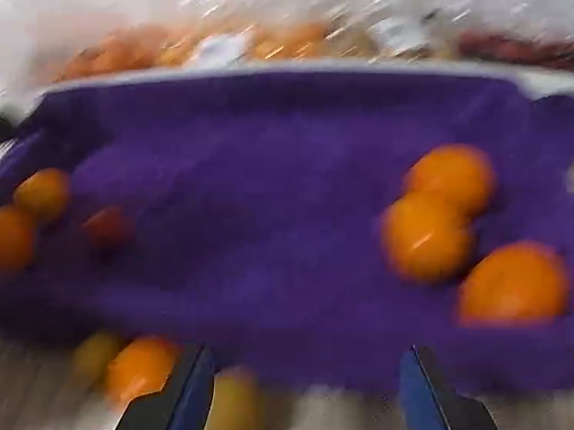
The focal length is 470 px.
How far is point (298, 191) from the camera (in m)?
0.262
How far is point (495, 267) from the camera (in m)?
0.166
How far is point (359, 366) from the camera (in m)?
0.161
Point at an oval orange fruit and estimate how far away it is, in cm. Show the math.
Location: (455, 172)
Edges: (419, 160), (494, 191)
Span in pixels = sqrt((494 - 419)^2 + (191 - 160)^2) = 81 px
True span ≈ 4.0 cm
Distance = focal length * true span / span in pixels = 470 * 4.0 / 81 = 23.2 cm
